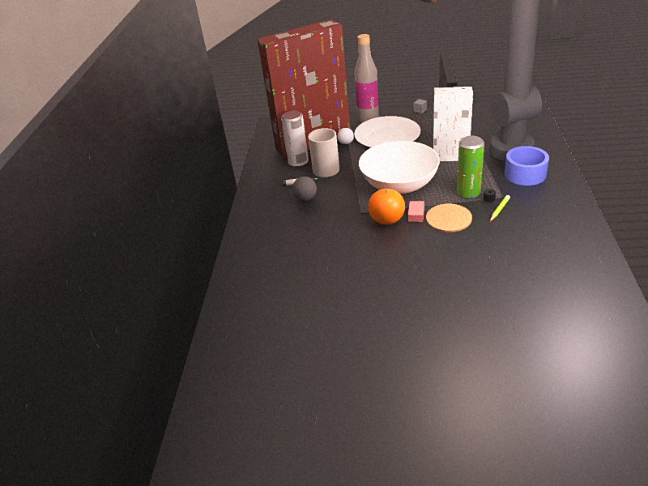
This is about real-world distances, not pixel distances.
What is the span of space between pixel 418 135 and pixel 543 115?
354 mm

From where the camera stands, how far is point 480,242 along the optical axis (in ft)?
4.071

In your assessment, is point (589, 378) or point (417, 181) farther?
point (417, 181)

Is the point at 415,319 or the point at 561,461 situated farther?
the point at 415,319

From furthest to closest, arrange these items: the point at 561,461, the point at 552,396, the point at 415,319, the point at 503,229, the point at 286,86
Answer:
the point at 286,86
the point at 503,229
the point at 415,319
the point at 552,396
the point at 561,461

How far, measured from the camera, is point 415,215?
4.278ft

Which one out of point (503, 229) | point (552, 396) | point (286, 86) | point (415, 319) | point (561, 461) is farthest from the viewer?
point (286, 86)

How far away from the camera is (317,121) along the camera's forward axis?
1563 millimetres

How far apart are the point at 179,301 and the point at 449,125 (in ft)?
2.450

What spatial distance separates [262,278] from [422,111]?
0.755 meters

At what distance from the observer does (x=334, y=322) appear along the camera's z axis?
1.106 meters

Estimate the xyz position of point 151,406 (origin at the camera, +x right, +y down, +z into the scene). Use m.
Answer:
(-0.339, 0.321, 1.195)

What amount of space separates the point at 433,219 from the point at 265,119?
68.5 centimetres

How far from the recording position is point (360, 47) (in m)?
1.570

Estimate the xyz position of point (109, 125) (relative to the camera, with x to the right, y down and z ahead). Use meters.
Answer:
(-0.375, -0.205, 1.062)

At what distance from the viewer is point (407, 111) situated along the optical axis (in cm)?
171.7

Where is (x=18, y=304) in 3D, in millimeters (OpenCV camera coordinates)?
(-393, 80, 779)

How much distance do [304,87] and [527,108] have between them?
531 mm

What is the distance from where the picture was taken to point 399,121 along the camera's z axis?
1.645m

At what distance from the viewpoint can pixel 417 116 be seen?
168.4 cm

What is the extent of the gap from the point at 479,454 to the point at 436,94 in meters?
0.823

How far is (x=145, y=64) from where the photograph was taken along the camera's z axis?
1.234 m
